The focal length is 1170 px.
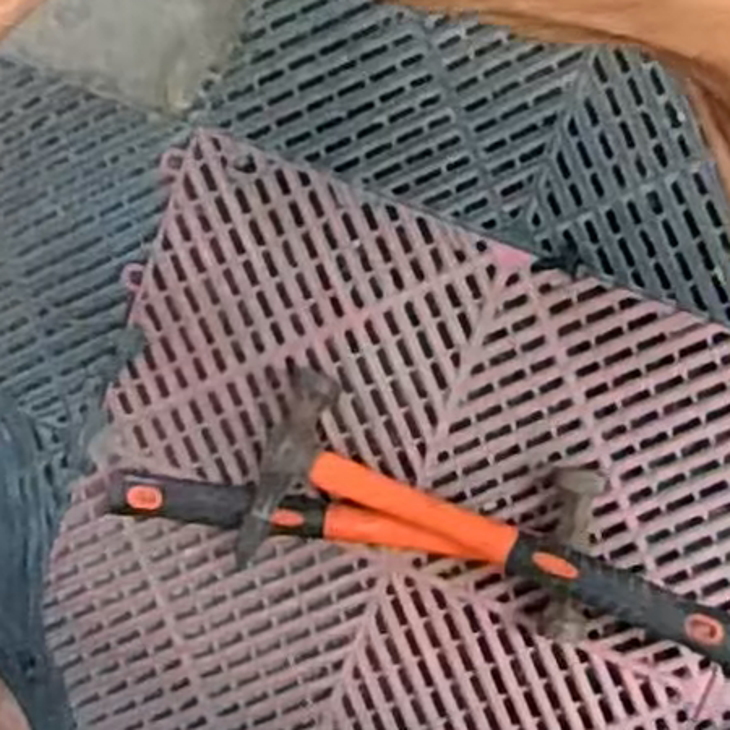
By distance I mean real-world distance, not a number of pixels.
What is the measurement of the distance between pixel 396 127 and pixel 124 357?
0.695ft

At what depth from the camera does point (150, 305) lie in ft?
2.33

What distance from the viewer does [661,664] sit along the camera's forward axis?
661 mm

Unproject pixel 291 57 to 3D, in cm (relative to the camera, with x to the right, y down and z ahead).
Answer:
(-4.2, -17.8, 70.7)

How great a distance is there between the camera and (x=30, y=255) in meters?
0.74

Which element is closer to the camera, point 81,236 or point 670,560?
point 670,560

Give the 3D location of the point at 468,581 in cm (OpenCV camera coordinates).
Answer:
(6.1, 12.9, 68.6)

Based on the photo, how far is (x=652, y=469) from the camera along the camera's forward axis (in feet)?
2.18

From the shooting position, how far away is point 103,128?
73.0 cm

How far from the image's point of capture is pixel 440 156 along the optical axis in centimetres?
68.6

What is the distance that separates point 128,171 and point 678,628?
41.8 centimetres

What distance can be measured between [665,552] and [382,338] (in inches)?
8.11

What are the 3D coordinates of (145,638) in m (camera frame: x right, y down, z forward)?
(-0.136, 0.170, 0.720)

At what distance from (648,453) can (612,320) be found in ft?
0.26

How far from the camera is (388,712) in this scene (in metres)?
0.69

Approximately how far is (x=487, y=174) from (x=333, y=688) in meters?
0.32

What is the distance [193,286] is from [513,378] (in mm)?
197

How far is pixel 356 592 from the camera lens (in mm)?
697

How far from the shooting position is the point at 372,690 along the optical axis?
27.27 inches
